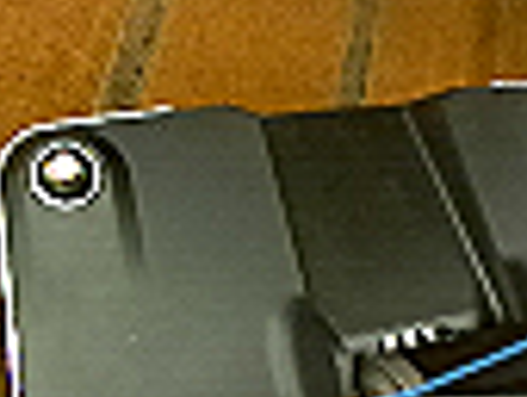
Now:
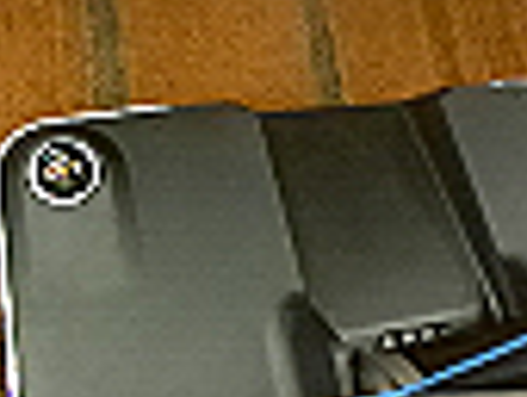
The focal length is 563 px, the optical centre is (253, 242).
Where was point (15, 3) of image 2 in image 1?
out of view
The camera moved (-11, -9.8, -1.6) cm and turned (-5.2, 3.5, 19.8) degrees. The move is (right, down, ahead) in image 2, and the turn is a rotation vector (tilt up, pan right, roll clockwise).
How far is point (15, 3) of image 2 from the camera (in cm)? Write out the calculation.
Match in image 1: out of view, so can't triangulate
Estimated depth ~ 76.2 cm
